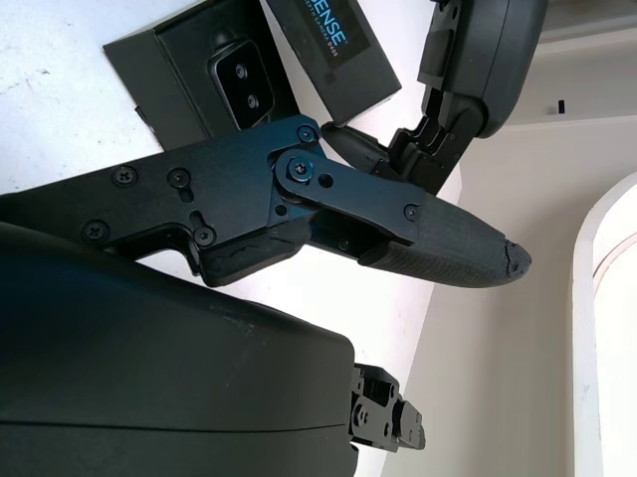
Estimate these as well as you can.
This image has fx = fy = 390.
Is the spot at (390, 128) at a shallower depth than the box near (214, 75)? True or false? False.
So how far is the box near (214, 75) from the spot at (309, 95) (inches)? 7 in.
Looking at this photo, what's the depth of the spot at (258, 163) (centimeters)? 8 cm.
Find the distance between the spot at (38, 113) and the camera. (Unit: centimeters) 17 cm.
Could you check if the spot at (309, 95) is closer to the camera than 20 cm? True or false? False.
